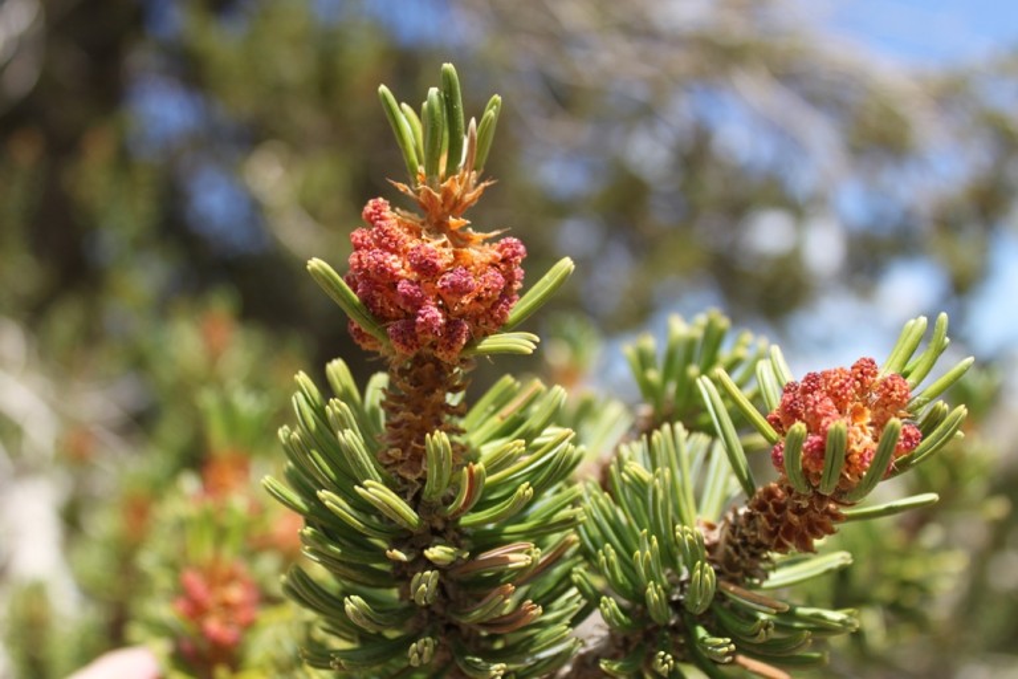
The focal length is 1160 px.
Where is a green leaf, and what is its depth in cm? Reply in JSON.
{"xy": [728, 435], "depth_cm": 23.3}
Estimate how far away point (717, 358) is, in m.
0.29
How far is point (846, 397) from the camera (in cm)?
21.6
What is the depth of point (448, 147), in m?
0.23
